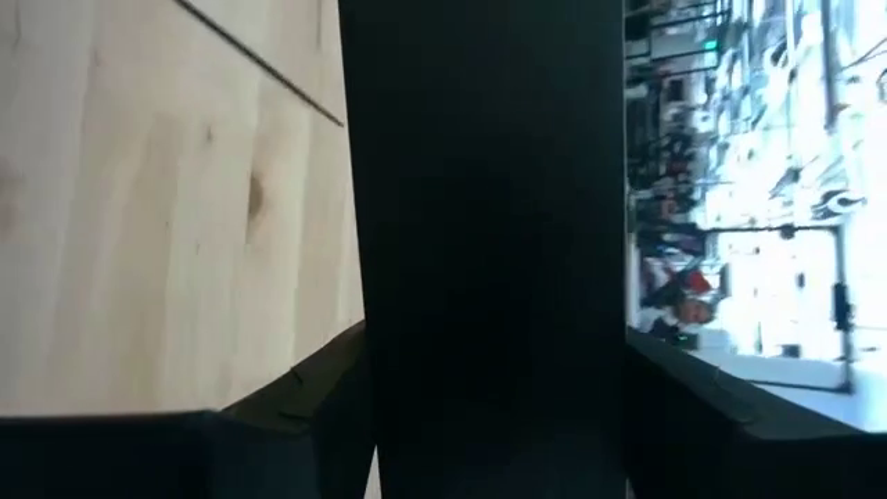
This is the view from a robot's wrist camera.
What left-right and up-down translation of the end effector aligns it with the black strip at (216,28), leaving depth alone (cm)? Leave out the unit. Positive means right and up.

-14.0, +8.6

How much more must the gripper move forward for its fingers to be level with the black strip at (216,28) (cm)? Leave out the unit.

18.2

